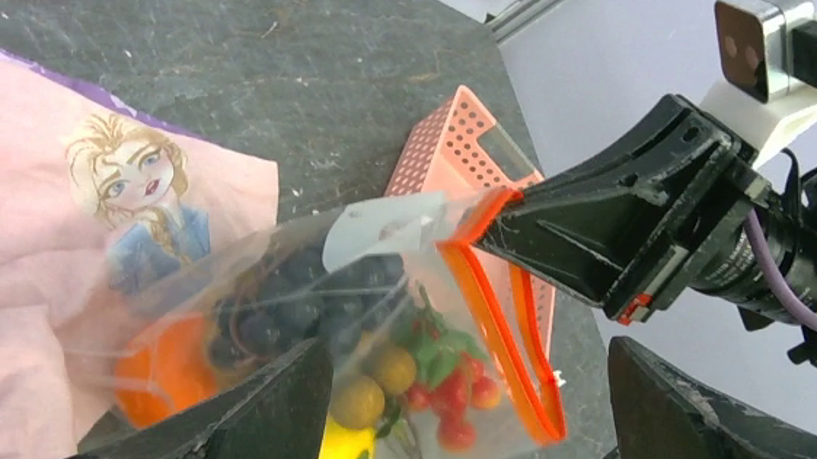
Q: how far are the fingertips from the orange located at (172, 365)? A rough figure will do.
Estimated at 21 centimetres.
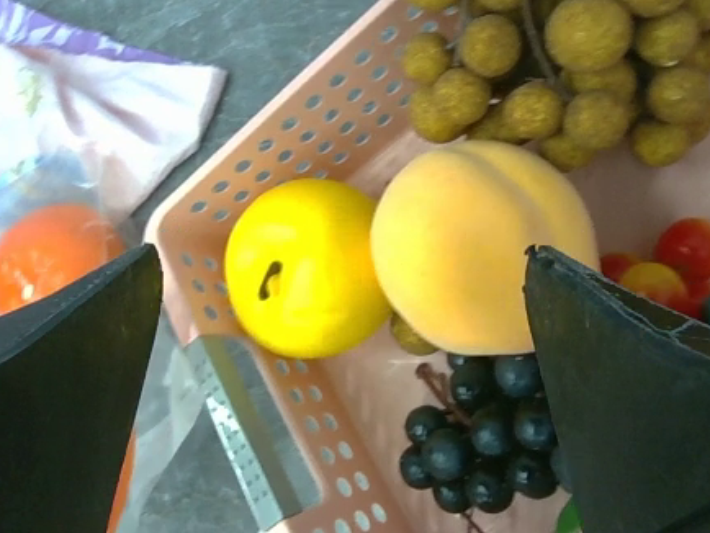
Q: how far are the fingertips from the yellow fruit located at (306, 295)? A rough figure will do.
Estimated at 11 centimetres.
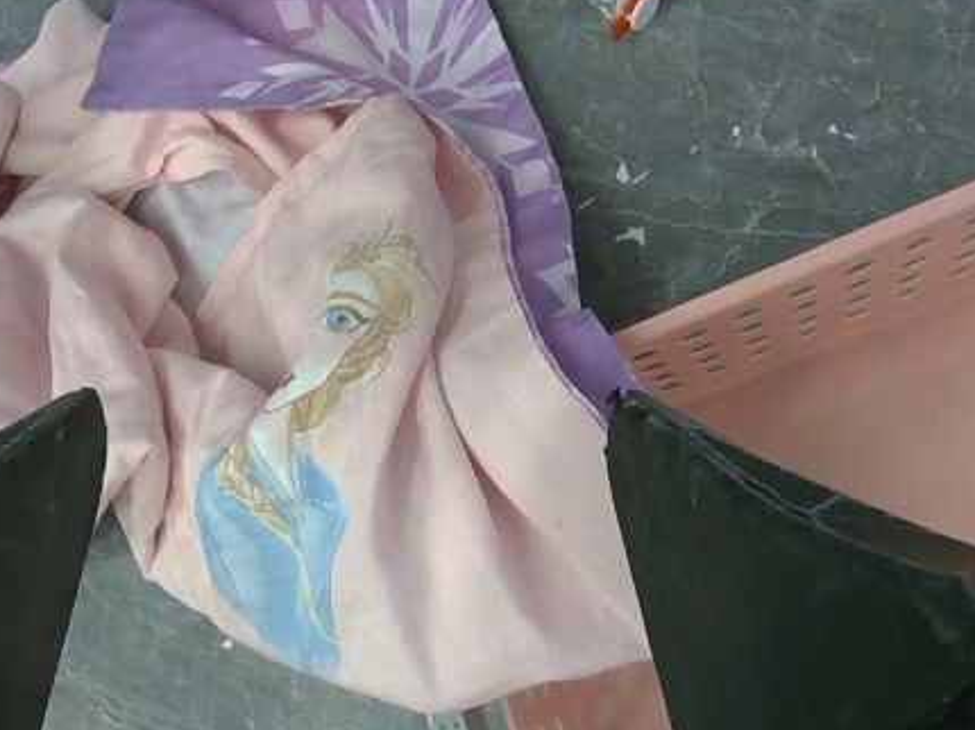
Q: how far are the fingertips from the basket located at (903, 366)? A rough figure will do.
Estimated at 22 centimetres.
